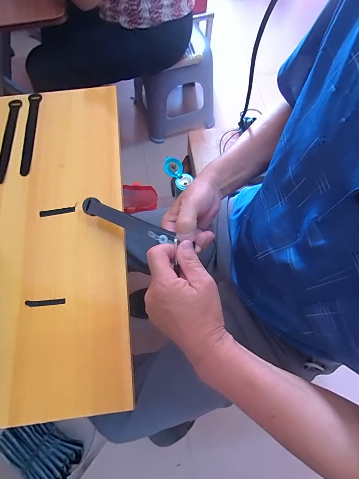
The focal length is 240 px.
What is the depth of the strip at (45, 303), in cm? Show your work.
Endpoints: (24, 304), (65, 301)
Real size ≈ 6.3 cm
Apparent size = √((65 − 24)² + (304 − 301)²) = 41 px
Depth = focal length × real size / apparent size = 240 × 6.3 / 41 = 36.9 cm
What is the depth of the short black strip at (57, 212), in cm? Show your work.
Endpoints: (39, 214), (75, 209)
Real size ≈ 6.4 cm
Apparent size = √((75 − 39)² + (214 − 209)²) = 36 px
Depth = focal length × real size / apparent size = 240 × 6.4 / 36 = 42.7 cm
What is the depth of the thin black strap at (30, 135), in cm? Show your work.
Endpoints: (35, 94), (25, 176)
Real size ≈ 16.4 cm
Apparent size = √((35 − 25)² + (176 − 94)²) = 83 px
Depth = focal length × real size / apparent size = 240 × 16.4 / 83 = 47.4 cm
